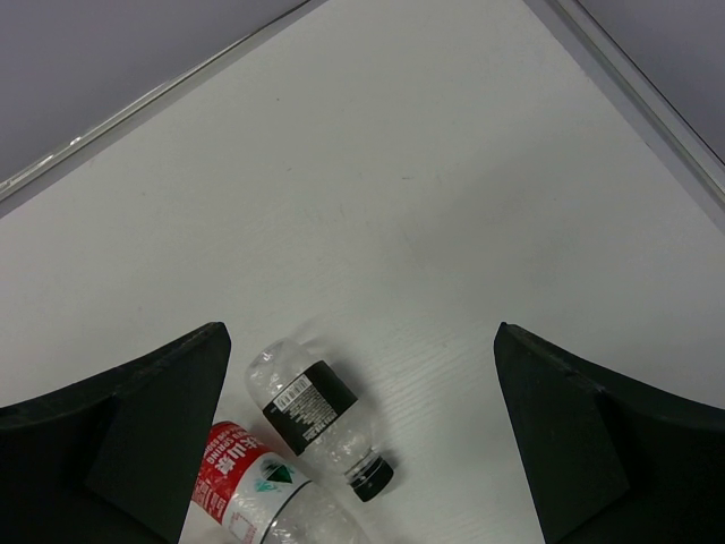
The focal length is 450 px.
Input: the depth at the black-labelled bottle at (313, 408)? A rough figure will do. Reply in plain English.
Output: 32 cm.
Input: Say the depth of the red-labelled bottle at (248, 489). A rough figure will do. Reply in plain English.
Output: Estimated at 32 cm.
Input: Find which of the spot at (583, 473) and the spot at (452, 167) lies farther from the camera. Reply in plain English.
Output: It would be the spot at (452, 167).
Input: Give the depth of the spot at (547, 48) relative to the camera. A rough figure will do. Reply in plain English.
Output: 40 cm.
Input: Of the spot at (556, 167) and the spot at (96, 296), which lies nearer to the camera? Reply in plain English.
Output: Going with the spot at (556, 167).
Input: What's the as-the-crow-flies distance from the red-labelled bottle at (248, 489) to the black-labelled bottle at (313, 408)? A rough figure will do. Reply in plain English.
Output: My estimate is 7 cm.
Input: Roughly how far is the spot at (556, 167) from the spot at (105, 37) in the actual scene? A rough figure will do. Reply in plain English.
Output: Estimated: 46 cm.
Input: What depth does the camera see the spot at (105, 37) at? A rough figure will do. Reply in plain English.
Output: That's 46 cm.
